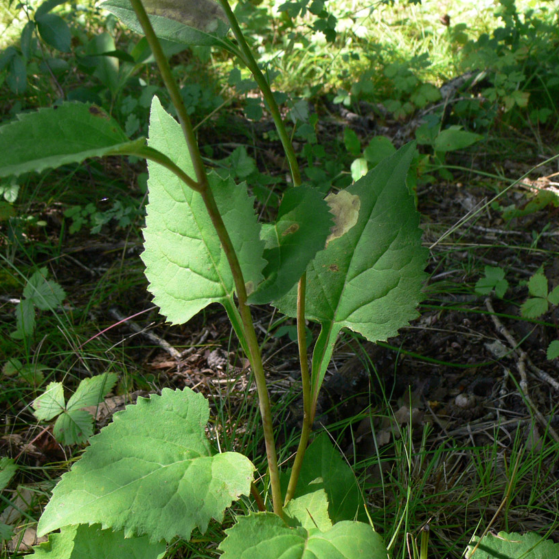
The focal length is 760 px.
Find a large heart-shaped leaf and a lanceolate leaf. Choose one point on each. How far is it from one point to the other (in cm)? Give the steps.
Large heart-shaped leaf: at (191, 231), depth ≈ 38.5 cm
Lanceolate leaf: at (365, 262), depth ≈ 40.5 cm
Offset across the image ≈ 9.2 cm
Depth offset = 40.5 - 38.5 = 2.0 cm
Straight-line distance = sqrt(offset across the image^2 + depth offset^2) = sqrt(9.2^2 + 2.0^2) = 9.4 cm
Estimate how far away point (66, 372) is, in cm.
57.9
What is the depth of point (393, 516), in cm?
48.2
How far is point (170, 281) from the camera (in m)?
0.39
